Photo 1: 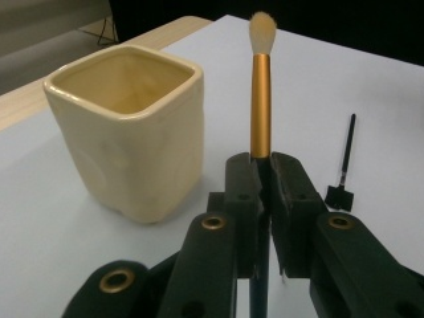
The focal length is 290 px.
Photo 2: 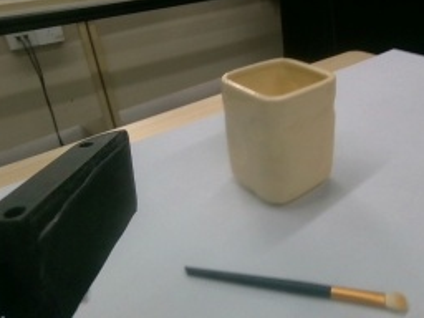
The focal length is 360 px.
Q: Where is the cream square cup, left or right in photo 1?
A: left
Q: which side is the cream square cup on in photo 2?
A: right
